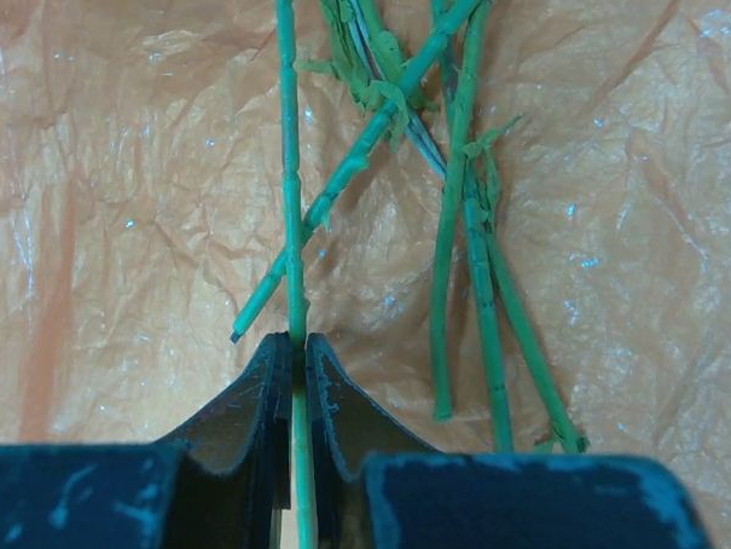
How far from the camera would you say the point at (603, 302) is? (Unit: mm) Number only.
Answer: 134
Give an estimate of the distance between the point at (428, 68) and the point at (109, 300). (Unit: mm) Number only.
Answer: 130
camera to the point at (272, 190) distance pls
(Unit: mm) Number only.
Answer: 157
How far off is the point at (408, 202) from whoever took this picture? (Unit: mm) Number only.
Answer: 146
